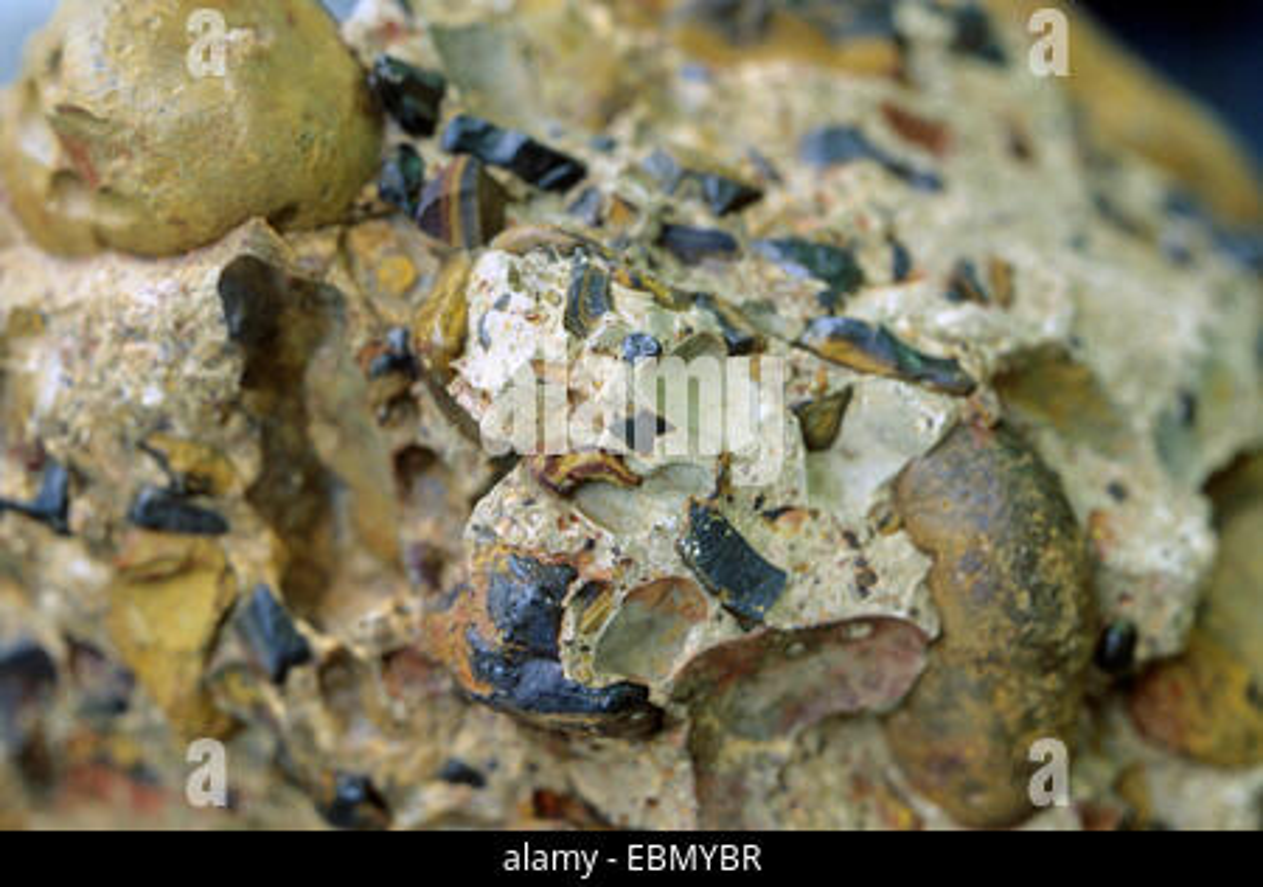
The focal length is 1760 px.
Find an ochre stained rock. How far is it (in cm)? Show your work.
Location: (992, 624)
Opposite edges: (986, 826), (1000, 430)
Size in the image = sqrt((1000 - 986)**2 + (826 - 430)**2) = 396 px
Actual size ~ 4.3 cm
Depth = focal length * actual size / size in the image = 1760 * 4.3 / 396 = 19.1 cm
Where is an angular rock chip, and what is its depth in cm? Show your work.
Location: (529, 649)
Opposite edges: (461, 590), (646, 734)
Size in the image = sqrt((646 - 461)**2 + (734 - 590)**2) = 234 px
Actual size ~ 2.4 cm
Depth = focal length * actual size / size in the image = 1760 * 2.4 / 234 = 18.1 cm
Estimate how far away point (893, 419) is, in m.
0.190
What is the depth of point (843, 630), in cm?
18.8
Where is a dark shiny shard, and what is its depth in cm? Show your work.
Location: (882, 355)
Opposite edges: (806, 329), (975, 385)
Size in the image = sqrt((975 - 806)**2 + (385 - 329)**2) = 178 px
Actual size ~ 1.9 cm
Depth = focal length * actual size / size in the image = 1760 * 1.9 / 178 = 18.8 cm
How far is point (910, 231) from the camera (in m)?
0.220
